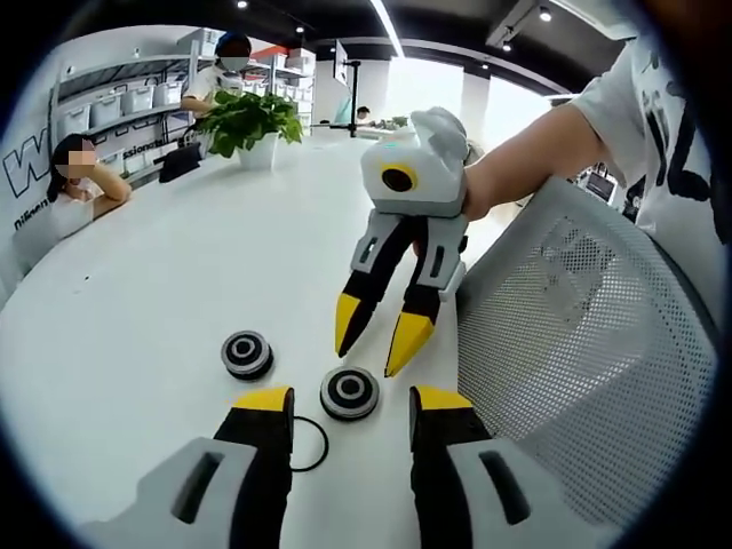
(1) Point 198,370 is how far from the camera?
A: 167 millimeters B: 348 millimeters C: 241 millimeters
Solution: A: 167 millimeters
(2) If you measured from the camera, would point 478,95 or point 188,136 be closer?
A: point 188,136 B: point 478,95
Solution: A: point 188,136
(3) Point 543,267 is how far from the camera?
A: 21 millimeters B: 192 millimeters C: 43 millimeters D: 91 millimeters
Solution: B: 192 millimeters
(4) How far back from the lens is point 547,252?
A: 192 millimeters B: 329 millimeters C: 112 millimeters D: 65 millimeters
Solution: A: 192 millimeters
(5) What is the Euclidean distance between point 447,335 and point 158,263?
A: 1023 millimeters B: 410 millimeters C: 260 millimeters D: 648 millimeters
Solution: B: 410 millimeters
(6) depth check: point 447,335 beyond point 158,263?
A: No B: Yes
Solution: A: No
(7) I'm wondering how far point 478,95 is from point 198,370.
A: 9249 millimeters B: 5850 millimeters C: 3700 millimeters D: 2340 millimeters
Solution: B: 5850 millimeters
